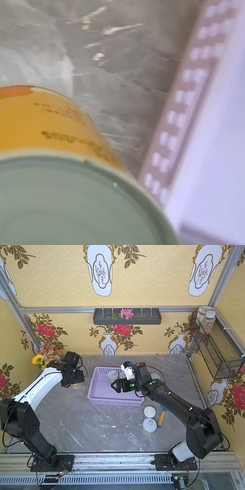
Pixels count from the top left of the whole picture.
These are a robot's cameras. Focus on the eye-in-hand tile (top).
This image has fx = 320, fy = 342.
Operator: Relative to the camera, is point 242,72 nearer than point 48,36? (yes/no)
Robot: no
Operator: I'd like the distance from the camera to point 89,46. Reply in plain English.
Robot: Looking through the camera, point 89,46 is about 24.7 cm away.
Operator: What is the direct line distance between point 167,44 and point 115,0? Reply in plain English.
Robot: The distance from point 167,44 to point 115,0 is 5.1 cm.
Operator: How far off is point 161,116 from whoever took this picture? Reply in plain English.
Robot: Point 161,116 lies at roughly 27.0 cm from the camera.
Operator: What's the camera's distance to point 115,0? Reply in plain English.
Robot: Point 115,0 lies at roughly 24.8 cm from the camera.
Operator: Depth to point 167,44, please. Reply in plain English.
Robot: The z-distance from the camera to point 167,44 is 26.4 cm.
Operator: Determine the distance from point 89,46 to point 161,116. Reply in plain English.
Robot: Measured in 3D, the distance from point 89,46 to point 161,116 is 7.6 cm.
Operator: What distance separates point 126,106 from the camera? Reply in plain English.
Robot: Point 126,106 is at a depth of 26.1 cm.
